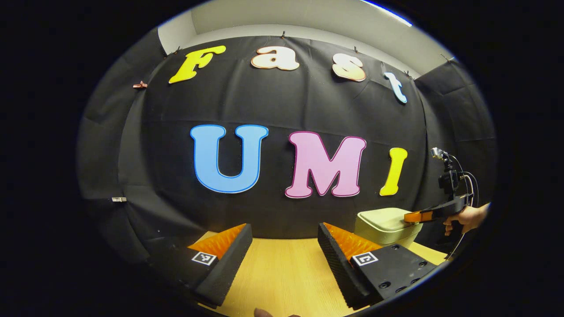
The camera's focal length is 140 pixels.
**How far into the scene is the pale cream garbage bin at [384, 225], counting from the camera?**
264 millimetres

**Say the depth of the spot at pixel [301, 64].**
562 millimetres

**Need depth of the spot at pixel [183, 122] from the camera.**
527 millimetres

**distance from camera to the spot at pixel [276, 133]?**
556 millimetres

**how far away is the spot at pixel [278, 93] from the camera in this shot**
555 millimetres

